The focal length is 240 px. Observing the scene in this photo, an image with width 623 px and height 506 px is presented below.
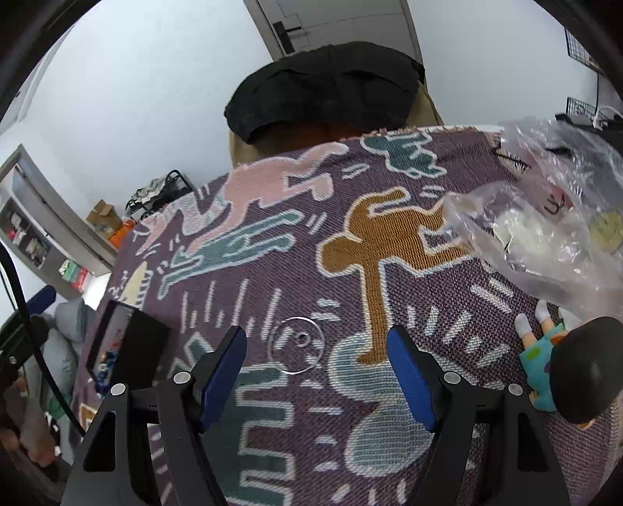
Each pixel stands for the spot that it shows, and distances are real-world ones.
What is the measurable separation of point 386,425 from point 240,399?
12.5cm

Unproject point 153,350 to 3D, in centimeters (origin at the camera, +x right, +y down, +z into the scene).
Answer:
(-19.4, 9.9, 22.7)

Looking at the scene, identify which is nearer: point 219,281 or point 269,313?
point 269,313

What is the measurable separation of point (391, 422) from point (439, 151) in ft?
1.055

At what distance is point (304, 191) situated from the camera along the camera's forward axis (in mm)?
319

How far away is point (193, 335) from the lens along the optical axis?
240 mm

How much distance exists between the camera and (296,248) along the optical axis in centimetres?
25.8

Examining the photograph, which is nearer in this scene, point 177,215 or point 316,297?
point 316,297

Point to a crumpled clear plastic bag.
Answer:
(545, 218)

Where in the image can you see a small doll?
[553,366]

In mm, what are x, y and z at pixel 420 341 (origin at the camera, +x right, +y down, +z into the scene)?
(80, 56, 165)

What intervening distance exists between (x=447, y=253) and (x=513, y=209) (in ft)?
0.273

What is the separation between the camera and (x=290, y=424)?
0.159 meters

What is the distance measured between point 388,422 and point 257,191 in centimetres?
34.5

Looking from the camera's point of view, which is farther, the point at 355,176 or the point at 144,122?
the point at 144,122

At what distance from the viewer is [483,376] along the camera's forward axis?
13.1 cm

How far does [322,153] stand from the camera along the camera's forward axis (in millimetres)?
329

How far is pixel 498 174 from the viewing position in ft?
0.737

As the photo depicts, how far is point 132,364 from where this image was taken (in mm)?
196
